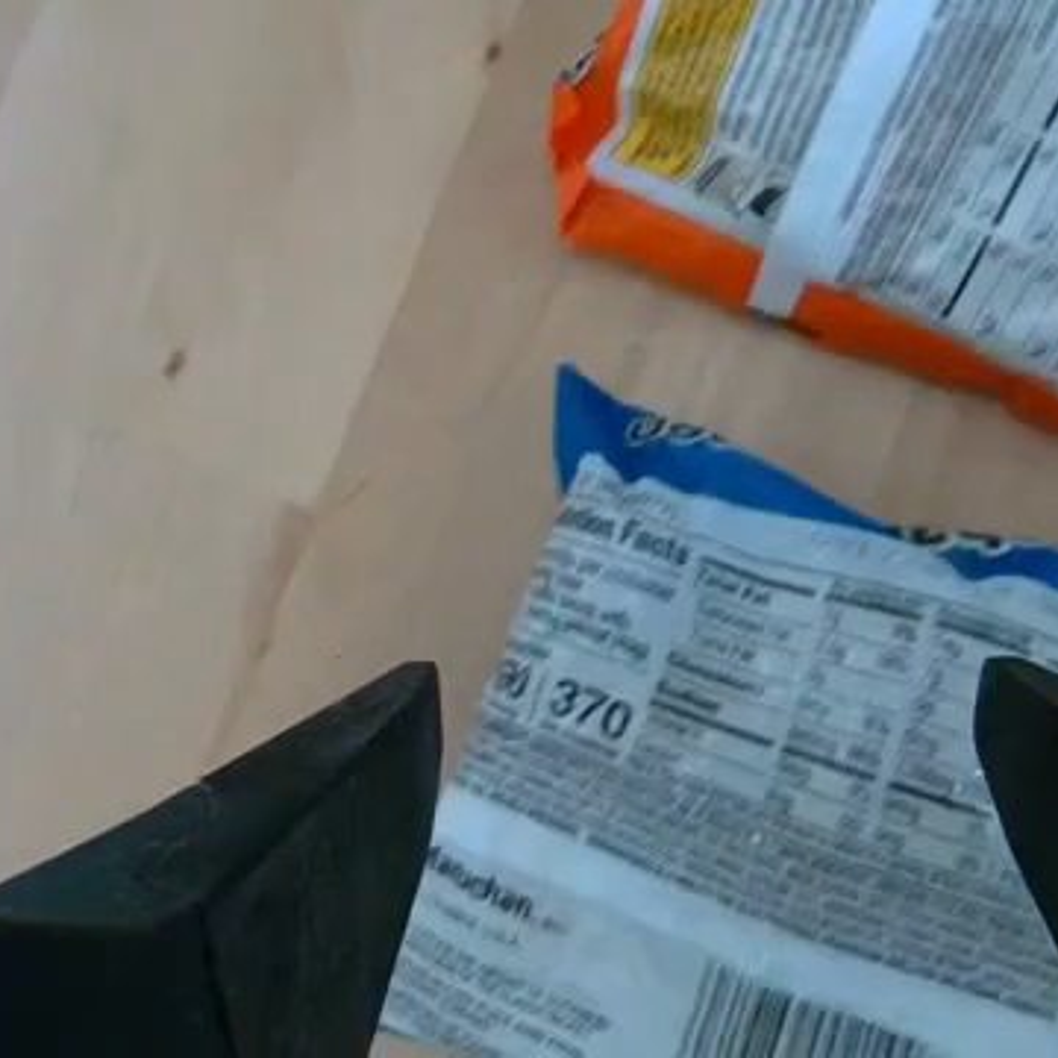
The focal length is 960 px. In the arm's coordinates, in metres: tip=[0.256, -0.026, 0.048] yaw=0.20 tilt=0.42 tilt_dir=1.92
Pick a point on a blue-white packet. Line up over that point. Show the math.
Blue-white packet: pixel (947, 780)
Where the gripper would land: (714, 687)
Offset right in the image ≈ 0.029 m
Offset up in the image ≈ -0.012 m
Image right, in the arm's axes = (cos(yaw), sin(yaw)) = (cos(0.20), sin(0.20)) = (0.980, 0.199)
Image up, in the arm's axes = (-sin(yaw), cos(yaw)) = (-0.199, 0.980)
Move = offset right · image right + offset up · image up = 0.029 · (0.980, 0.199) + (-0.012) · (-0.199, 0.980) = (0.031, -0.006) m
Target = tip + move = (0.256, -0.026) + (0.031, -0.006) = (0.287, -0.032) m
Distance to move = √(0.031² + (-0.006)²) = 0.032 m
Lined up already (within 0.02 m)? 0.032 ≥ 0.02, so no
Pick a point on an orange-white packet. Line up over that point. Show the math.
Orange-white packet: pixel (974, 177)
Where the gripper would land: (714, 687)
Offset right in the image ≈ 0.038 m
Offset up in the image ≈ 0.074 m
Image right, in the arm's axes = (cos(yaw), sin(yaw)) = (cos(0.20), sin(0.20)) = (0.980, 0.199)
Image up, in the arm's axes = (-sin(yaw), cos(yaw)) = (-0.199, 0.980)
Move = offset right · image right + offset up · image up = 0.038 · (0.980, 0.199) + 0.074 · (-0.199, 0.980) = (0.023, 0.080) m
Target = tip + move = (0.256, -0.026) + (0.023, 0.080) = (0.279, 0.054) m
Distance to move = √(0.023² + 0.080²) = 0.083 m
Lined up already (within 0.02 m)? 0.083 ≥ 0.02, so no
